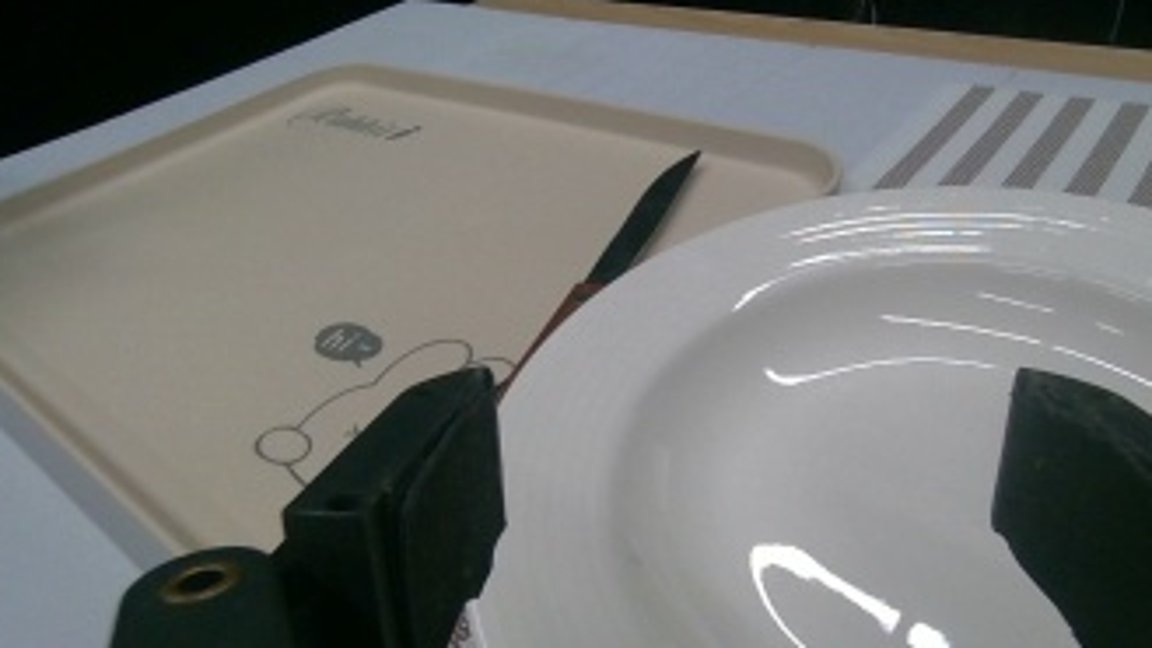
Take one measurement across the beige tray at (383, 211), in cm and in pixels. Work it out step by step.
Real size ≈ 28.5 cm
Edge pixels: (33, 416), (726, 130)
Size in pixels = √((726 − 33)² + (416 − 130)²) = 750 px
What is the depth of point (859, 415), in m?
0.205
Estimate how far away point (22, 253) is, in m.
0.366
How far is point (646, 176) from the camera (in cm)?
33.6
